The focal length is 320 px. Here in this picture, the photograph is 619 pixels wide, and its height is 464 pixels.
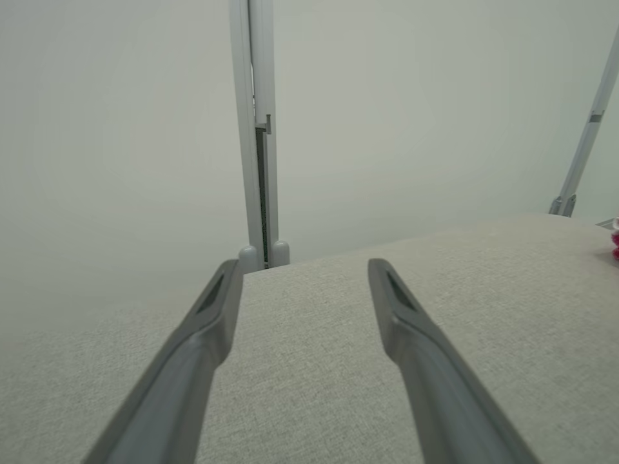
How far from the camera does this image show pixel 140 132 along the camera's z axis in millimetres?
522

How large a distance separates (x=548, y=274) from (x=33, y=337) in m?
0.525

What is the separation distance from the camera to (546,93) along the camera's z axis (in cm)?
83.4

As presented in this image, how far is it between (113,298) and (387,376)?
1.931 ft

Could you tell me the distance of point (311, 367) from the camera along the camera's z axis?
0.751 feet

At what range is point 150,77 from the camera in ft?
1.638

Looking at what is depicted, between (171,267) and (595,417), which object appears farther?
(171,267)

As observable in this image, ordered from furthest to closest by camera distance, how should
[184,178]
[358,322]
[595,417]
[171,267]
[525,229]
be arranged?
[171,267] > [184,178] > [525,229] > [358,322] > [595,417]

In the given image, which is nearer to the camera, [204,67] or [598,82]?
[204,67]

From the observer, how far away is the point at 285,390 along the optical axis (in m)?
0.211

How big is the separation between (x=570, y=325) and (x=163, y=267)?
2.081 feet

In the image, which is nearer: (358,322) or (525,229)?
(358,322)

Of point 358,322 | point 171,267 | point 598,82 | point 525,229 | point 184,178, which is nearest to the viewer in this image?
point 358,322

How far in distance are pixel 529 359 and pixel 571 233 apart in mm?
338

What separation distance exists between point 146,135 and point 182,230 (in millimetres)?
182

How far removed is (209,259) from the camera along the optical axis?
663 mm

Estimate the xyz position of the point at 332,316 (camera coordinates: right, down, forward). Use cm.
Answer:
(2.1, 7.6, 28.2)

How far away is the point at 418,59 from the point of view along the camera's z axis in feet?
2.167

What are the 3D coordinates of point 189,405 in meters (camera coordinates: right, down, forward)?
(-0.024, 0.034, 0.061)

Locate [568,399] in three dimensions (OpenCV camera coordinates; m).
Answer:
(0.173, 0.112, 0.199)

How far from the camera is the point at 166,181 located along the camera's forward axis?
22.37 inches

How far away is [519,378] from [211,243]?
1.856 ft

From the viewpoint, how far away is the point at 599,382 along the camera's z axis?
0.693ft
